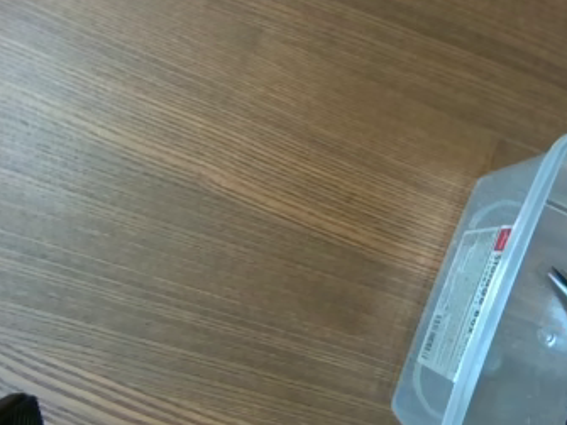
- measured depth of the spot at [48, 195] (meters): 0.311
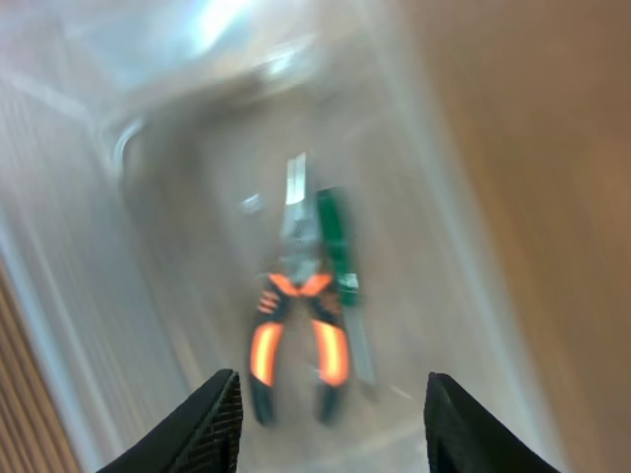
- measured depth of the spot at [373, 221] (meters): 0.284
